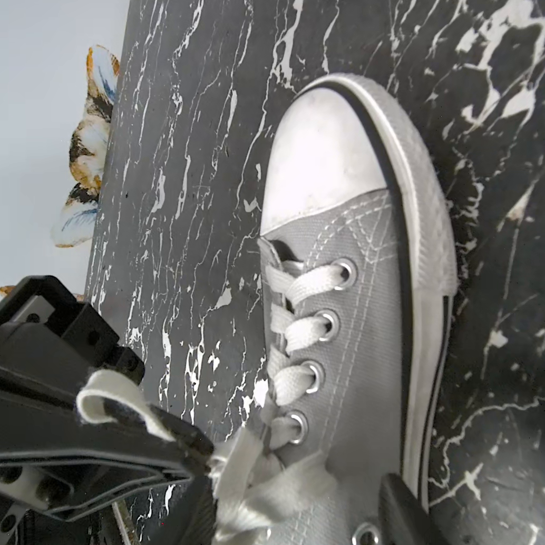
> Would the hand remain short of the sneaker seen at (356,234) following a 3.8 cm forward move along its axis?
yes
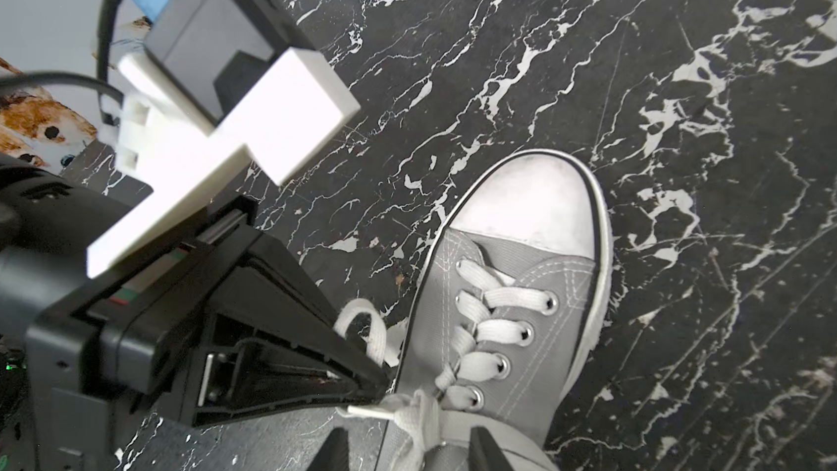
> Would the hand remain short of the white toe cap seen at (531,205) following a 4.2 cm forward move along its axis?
yes
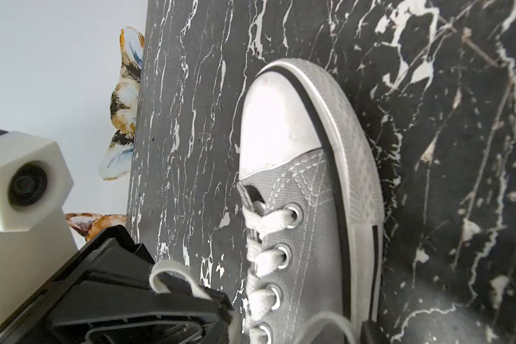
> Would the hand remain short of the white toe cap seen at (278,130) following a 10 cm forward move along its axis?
no
